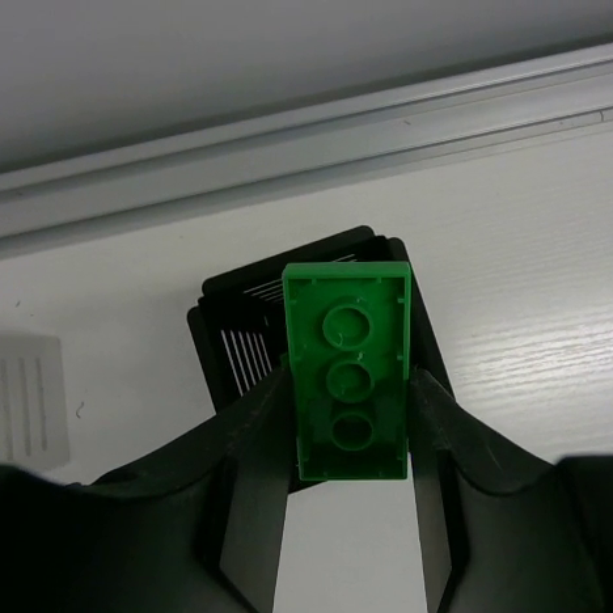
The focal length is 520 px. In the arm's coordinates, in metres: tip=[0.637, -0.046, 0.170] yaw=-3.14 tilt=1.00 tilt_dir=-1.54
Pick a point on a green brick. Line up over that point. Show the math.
Green brick: pixel (346, 354)
Going straight down, the gripper lands at: (351, 378)
Error right in the image ≈ 0.000 m
Error up in the image ≈ 0.007 m
Image right, in the arm's axes = (cos(yaw), sin(yaw)) = (cos(-3.14), sin(-3.14)) = (-1.000, -0.002)
Image up, in the arm's axes = (-sin(yaw), cos(yaw)) = (0.002, -1.000)
Move = error right × image right + error up × image up = 0.000 × (-1.000, -0.002) + 0.007 × (0.002, -1.000) = (0.000, -0.007) m
Target = tip + move = (0.637, -0.046) + (0.000, -0.007) = (0.637, -0.053) m
Distance to move = √(0.000² + (-0.007)²) = 0.007 m
Already lined up (within 0.02 m)? 0.007 < 0.02, so yes
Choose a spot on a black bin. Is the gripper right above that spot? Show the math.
Black bin: pixel (232, 334)
Going straight down, the gripper lands at: (351, 378)
Error right in the image ≈ -0.056 m
Error up in the image ≈ 0.020 m
Image right, in the arm's axes = (cos(yaw), sin(yaw)) = (cos(-3.14), sin(-3.14)) = (-1.000, -0.002)
Image up, in the arm's axes = (-sin(yaw), cos(yaw)) = (0.002, -1.000)
Move = error right × image right + error up × image up = -0.056 × (-1.000, -0.002) + 0.020 × (0.002, -1.000) = (0.056, -0.020) m
Target = tip + move = (0.637, -0.046) + (0.056, -0.020) = (0.693, -0.066) m
Distance to move = √(0.056² + (-0.020)²) = 0.059 m
Lined up (within 0.02 m)? 0.059 ≥ 0.02, so no
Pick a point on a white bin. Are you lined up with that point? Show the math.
White bin: pixel (3, 393)
Going straight down, the gripper lands at: (351, 378)
Error right in the image ≈ -0.179 m
Error up in the image ≈ -0.006 m
Image right, in the arm's axes = (cos(yaw), sin(yaw)) = (cos(-3.14), sin(-3.14)) = (-1.000, -0.002)
Image up, in the arm's axes = (-sin(yaw), cos(yaw)) = (0.002, -1.000)
Move = error right × image right + error up × image up = -0.179 × (-1.000, -0.002) + (-0.006) × (0.002, -1.000) = (0.179, 0.006) m
Target = tip + move = (0.637, -0.046) + (0.179, 0.006) = (0.816, -0.040) m
Distance to move = √(0.179² + 0.006²) = 0.179 m
Lined up (within 0.02 m)? 0.179 ≥ 0.02, so no
